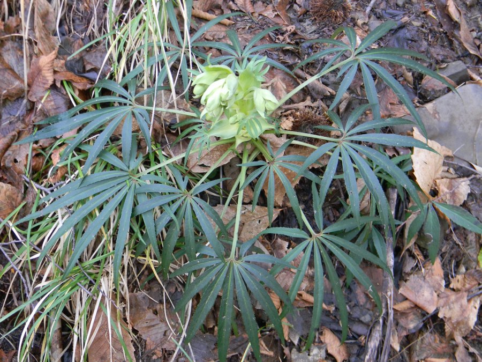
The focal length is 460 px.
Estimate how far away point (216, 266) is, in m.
0.393
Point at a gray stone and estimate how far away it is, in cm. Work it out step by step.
Position in the image: (456, 72)
Opposite edges: (441, 68), (469, 76)
Size in the image = √((469 - 441)² + (76 - 68)²) = 29 px
Physical size ≈ 3.5 cm
Distance = focal length × physical size / size in the image = 460 × 3.5 / 29 = 55.5 cm
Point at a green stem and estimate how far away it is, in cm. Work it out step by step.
Position in the image: (239, 204)
Opposite edges: (232, 258), (245, 146)
Size in the image = √((245 - 232)² + (258 - 146)²) = 113 px
Physical size ≈ 10.4 cm
Distance = focal length × physical size / size in the image = 460 × 10.4 / 113 = 42.3 cm
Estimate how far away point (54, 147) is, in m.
0.467
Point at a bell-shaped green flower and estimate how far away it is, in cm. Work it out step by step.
Position in the image: (219, 96)
Opposite edges: (203, 115), (234, 75)
Size in the image = √((234 - 203)² + (115 - 75)²) = 51 px
Physical size ≈ 4.2 cm
Distance = focal length × physical size / size in the image = 460 × 4.2 / 51 = 37.9 cm
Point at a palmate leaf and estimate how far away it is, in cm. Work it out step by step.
Position in the image: (369, 64)
Opposite edges: (311, 41), (454, 90)
Size in the image = √((454 - 311)² + (90 - 41)²) = 151 px
Physical size ≈ 13.6 cm
Distance = focal length × physical size / size in the image = 460 × 13.6 / 151 = 41.4 cm
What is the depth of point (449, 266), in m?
0.485
